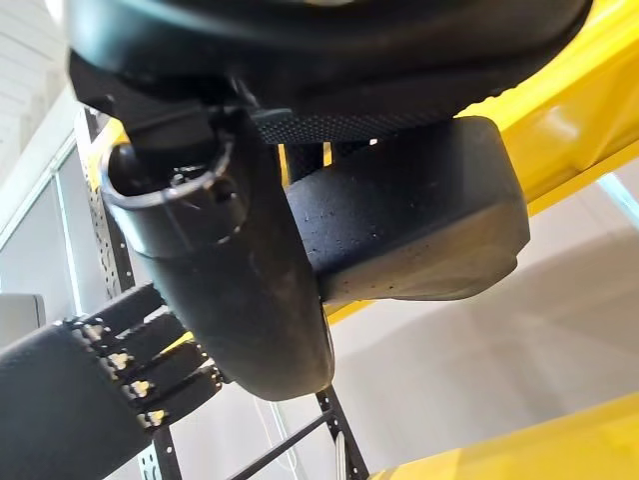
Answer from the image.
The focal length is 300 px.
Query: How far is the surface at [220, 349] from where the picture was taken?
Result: The surface at [220, 349] sits 7.4 cm from the camera.
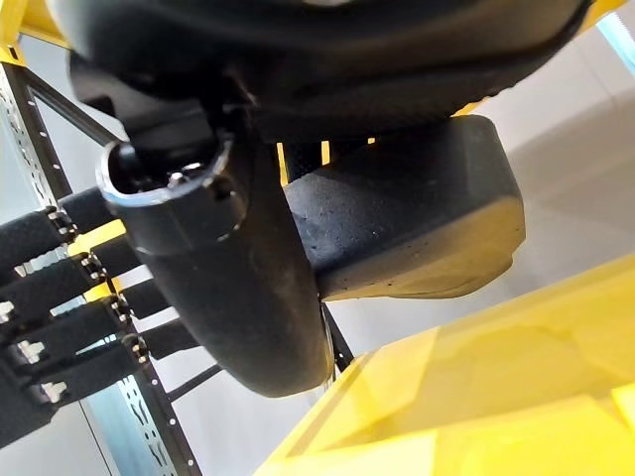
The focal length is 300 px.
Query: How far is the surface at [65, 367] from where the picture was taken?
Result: The surface at [65, 367] sits 13.9 cm from the camera.
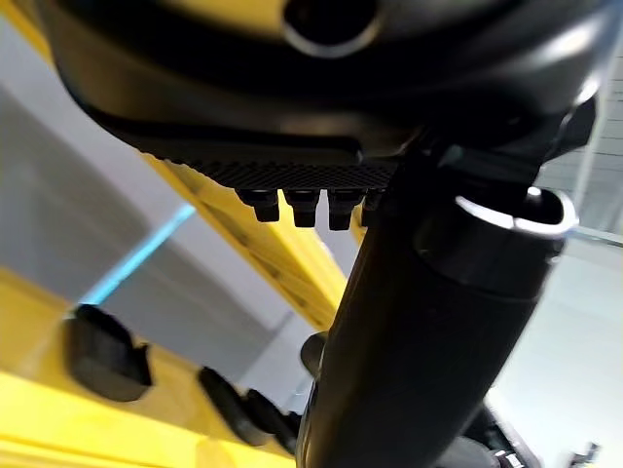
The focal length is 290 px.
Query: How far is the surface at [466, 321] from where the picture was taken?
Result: The surface at [466, 321] sits 6.2 cm from the camera.
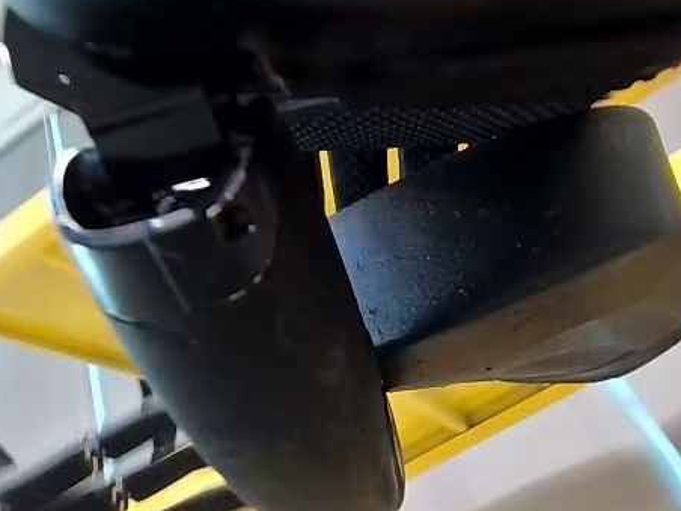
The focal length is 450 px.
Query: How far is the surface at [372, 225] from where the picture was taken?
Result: The surface at [372, 225] sits 9.0 cm from the camera.
